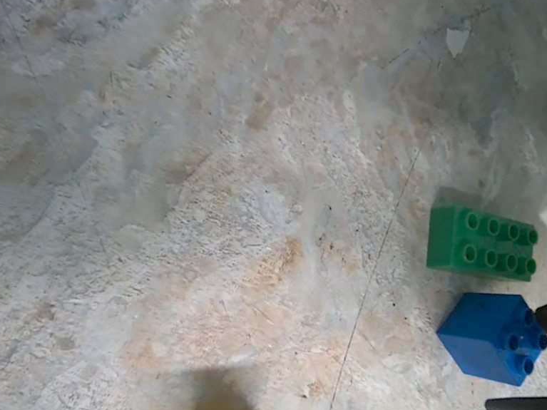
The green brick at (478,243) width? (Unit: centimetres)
3.1
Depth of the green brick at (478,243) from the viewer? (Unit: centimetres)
26.2
